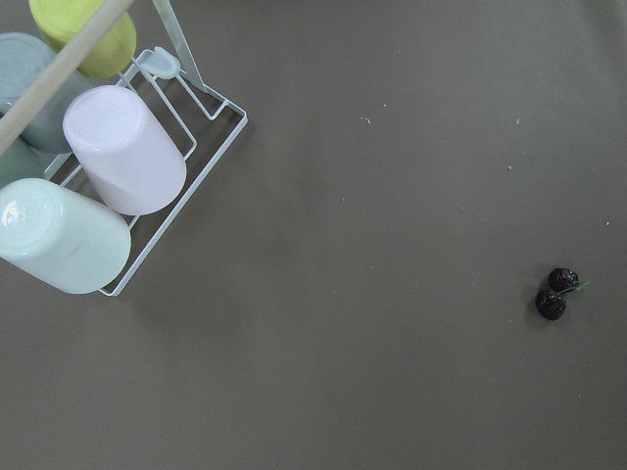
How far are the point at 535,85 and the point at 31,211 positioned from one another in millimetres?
501

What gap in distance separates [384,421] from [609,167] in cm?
36.1

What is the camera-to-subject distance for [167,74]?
32.0cm

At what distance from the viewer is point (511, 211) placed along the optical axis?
18.82 inches

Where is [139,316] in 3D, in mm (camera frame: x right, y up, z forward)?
(-169, -77, 443)

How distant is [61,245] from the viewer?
299 mm

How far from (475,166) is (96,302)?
41.0 cm

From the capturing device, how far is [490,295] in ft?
1.51

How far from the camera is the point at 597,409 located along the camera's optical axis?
17.52 inches

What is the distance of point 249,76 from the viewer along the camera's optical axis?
1.618 ft

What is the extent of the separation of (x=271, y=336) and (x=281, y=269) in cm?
6.6

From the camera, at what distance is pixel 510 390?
44.5 centimetres

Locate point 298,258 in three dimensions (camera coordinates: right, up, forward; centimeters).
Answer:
(-1.6, -2.1, 46.0)

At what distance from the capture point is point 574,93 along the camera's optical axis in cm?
50.5

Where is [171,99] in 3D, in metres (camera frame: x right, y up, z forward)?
(-0.151, 0.147, 0.485)

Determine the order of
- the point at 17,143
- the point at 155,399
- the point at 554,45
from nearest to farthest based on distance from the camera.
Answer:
the point at 17,143 → the point at 155,399 → the point at 554,45

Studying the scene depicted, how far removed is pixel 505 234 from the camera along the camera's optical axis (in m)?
0.47

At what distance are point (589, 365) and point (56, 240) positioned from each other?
19.10 inches

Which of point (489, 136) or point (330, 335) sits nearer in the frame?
point (330, 335)

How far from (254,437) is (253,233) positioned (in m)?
0.20

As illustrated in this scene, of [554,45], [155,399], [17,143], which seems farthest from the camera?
[554,45]

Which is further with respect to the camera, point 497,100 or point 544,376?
point 497,100

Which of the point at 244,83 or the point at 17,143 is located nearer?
the point at 17,143
